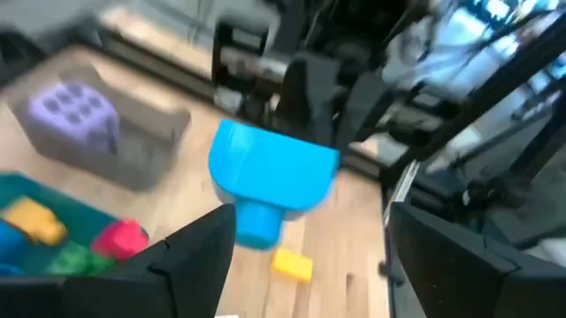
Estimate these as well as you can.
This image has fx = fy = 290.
Tell me how far into the scene the toy near (270, 171) sits, measured from the camera. Round it. Answer in a sentence.
The depth of the toy near (270, 171) is 12 centimeters.
Tell me how far into the scene the spot at (409, 255) sits, measured from the camera. Round it. Answer in a sentence.
The depth of the spot at (409, 255) is 9 centimeters.
Tell me how far into the scene the spot at (188, 142) sits, measured from the camera. Round it. Answer in a sentence.
The depth of the spot at (188, 142) is 53 centimeters.
Tell me how far into the scene the spot at (166, 206) sits, measured from the camera. Round it. Answer in a sentence.
The depth of the spot at (166, 206) is 44 centimeters.
